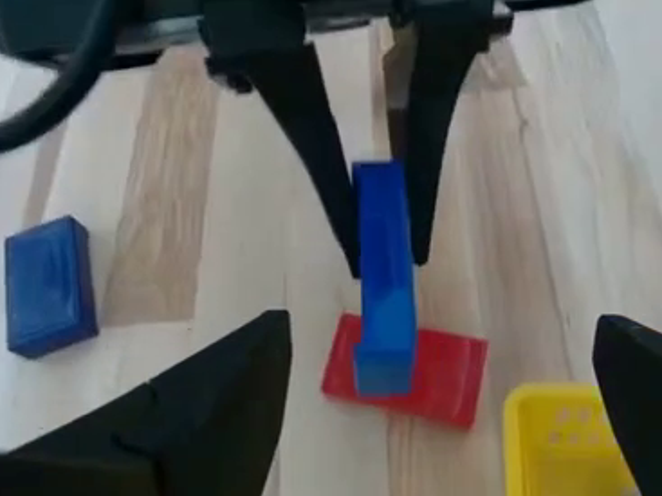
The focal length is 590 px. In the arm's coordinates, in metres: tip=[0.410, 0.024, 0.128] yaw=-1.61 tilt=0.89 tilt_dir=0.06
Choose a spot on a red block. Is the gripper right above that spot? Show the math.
Red block: at (439, 399)
Spot straight below the gripper: (460, 464)
Error right in the image ≈ -0.007 m
Error up in the image ≈ 0.021 m
Image right, in the arm's axes = (cos(yaw), sin(yaw)) = (cos(-1.61), sin(-1.61)) = (-0.039, -0.999)
Image up, in the arm's axes = (-sin(yaw), cos(yaw)) = (0.999, -0.039)
Move = error right × image right + error up × image up = -0.007 × (-0.039, -0.999) + 0.021 × (0.999, -0.039) = (0.021, 0.006) m
Goal = tip + move = (0.410, 0.024) + (0.021, 0.006) = (0.431, 0.030) m
Distance to move = √(0.021² + 0.006²) = 0.022 m
Lined up (within 0.02 m)? 0.022 ≥ 0.02, so no
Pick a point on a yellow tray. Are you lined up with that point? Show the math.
Yellow tray: at (567, 475)
Spot straight below the gripper: (460, 464)
Error right in the image ≈ 0.040 m
Error up in the image ≈ -0.005 m
Image right, in the arm's axes = (cos(yaw), sin(yaw)) = (cos(-1.61), sin(-1.61)) = (-0.039, -0.999)
Image up, in the arm's axes = (-sin(yaw), cos(yaw)) = (0.999, -0.039)
Move = error right × image right + error up × image up = 0.040 × (-0.039, -0.999) + (-0.005) × (0.999, -0.039) = (-0.007, -0.040) m
Goal = tip + move = (0.410, 0.024) + (-0.007, -0.040) = (0.403, -0.016) m
Distance to move = √((-0.007)² + (-0.040)²) = 0.041 m
Lined up (within 0.02 m)? 0.041 ≥ 0.02, so no
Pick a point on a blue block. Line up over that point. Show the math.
Blue block: at (51, 307)
Spot straight below the gripper: (460, 464)
Error right in the image ≈ -0.180 m
Error up in the image ≈ 0.065 m
Image right, in the arm's axes = (cos(yaw), sin(yaw)) = (cos(-1.61), sin(-1.61)) = (-0.039, -0.999)
Image up, in the arm's axes = (-sin(yaw), cos(yaw)) = (0.999, -0.039)
Move = error right × image right + error up × image up = -0.180 × (-0.039, -0.999) + 0.065 × (0.999, -0.039) = (0.072, 0.177) m
Goal = tip + move = (0.410, 0.024) + (0.072, 0.177) = (0.482, 0.201) m
Distance to move = √(0.072² + 0.177²) = 0.191 m
Lined up to begin with (within 0.02 m)? 0.191 ≥ 0.02, so no
